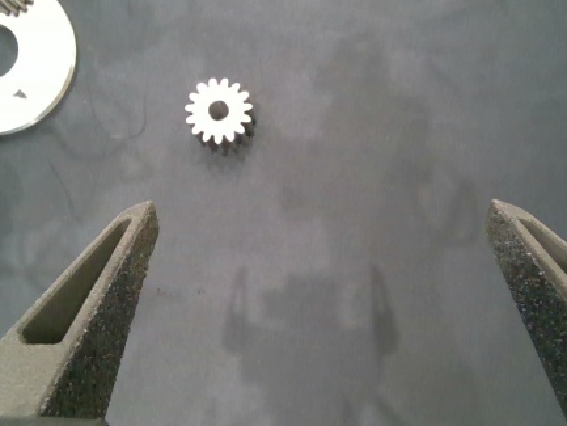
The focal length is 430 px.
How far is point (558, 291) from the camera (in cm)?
8.9
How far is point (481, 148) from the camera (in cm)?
33.4
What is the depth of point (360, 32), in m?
0.346
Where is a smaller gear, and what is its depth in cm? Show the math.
Location: (221, 121)
Edges: (187, 118), (252, 110)
Size in the image = √((252 − 187)² + (118 − 110)²) = 65 px
Real size ≈ 4.8 cm
Depth = focal length × real size ÷ size in the image = 430 × 4.8 ÷ 65 = 31.8 cm
